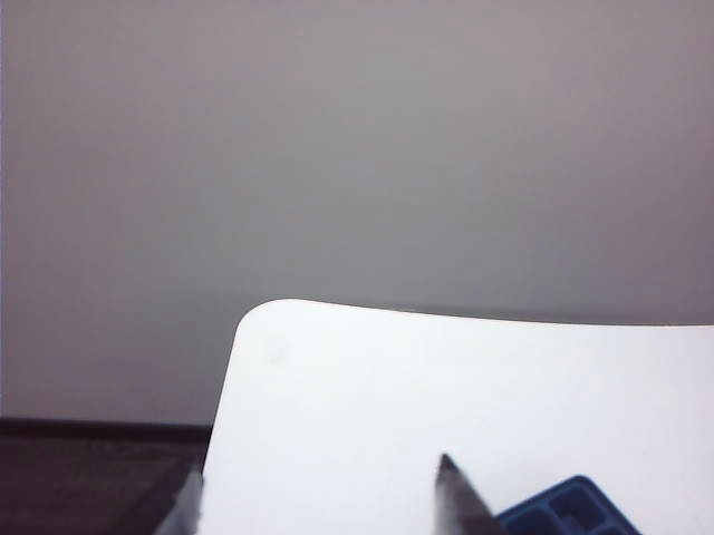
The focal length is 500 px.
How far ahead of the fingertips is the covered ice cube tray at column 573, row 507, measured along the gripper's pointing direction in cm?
16cm.
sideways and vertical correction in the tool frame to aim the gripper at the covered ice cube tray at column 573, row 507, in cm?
Right by 15cm, then down by 22cm.
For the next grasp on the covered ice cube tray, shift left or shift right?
Right.
